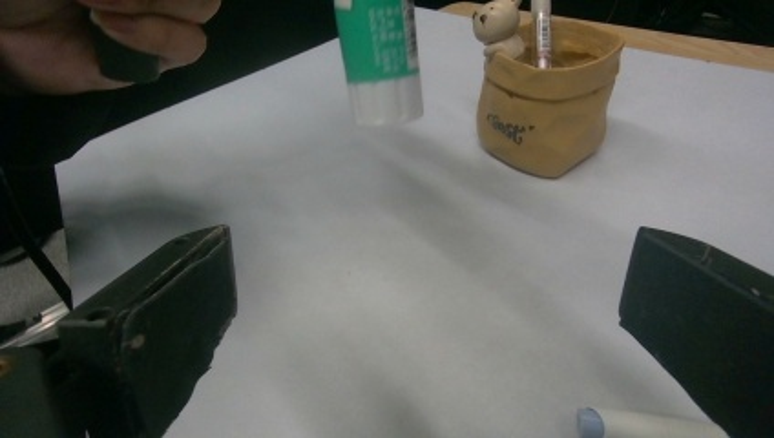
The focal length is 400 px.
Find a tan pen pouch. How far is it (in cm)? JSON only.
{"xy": [548, 97], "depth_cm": 22.3}
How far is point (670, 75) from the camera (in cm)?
33.0
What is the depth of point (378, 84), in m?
0.125
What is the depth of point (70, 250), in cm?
29.7
